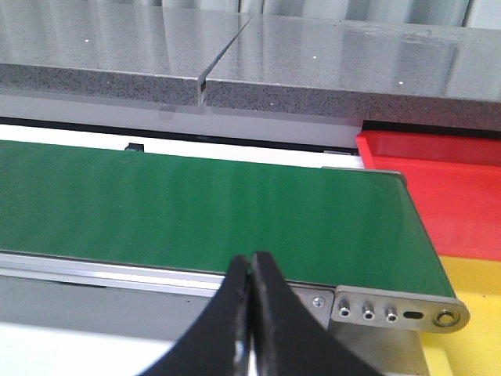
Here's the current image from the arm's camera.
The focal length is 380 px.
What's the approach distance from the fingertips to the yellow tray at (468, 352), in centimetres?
12.3 cm
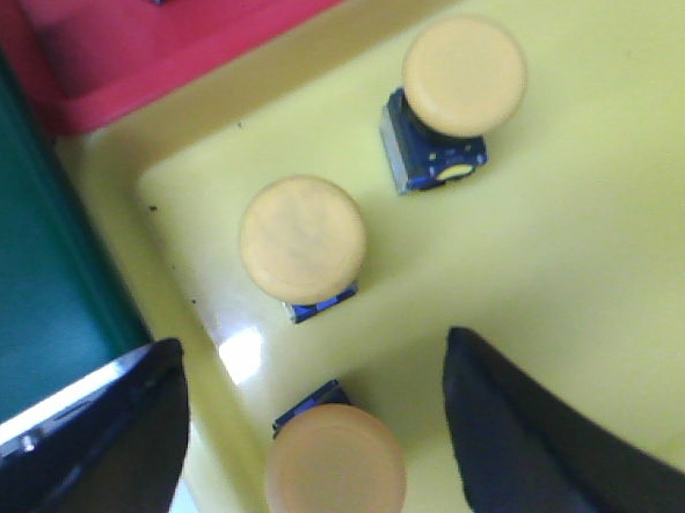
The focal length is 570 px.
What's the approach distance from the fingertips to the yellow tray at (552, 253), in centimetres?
12.6 cm
